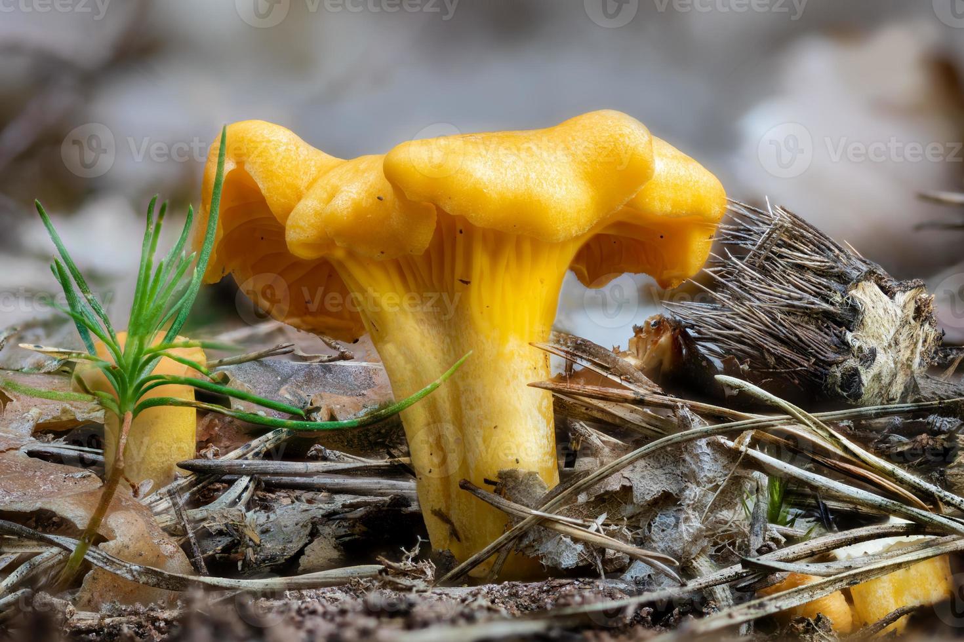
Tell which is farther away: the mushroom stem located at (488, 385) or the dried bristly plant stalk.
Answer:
the dried bristly plant stalk
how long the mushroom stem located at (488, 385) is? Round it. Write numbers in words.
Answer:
three centimetres
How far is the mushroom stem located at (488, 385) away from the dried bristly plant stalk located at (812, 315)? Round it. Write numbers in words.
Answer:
four centimetres
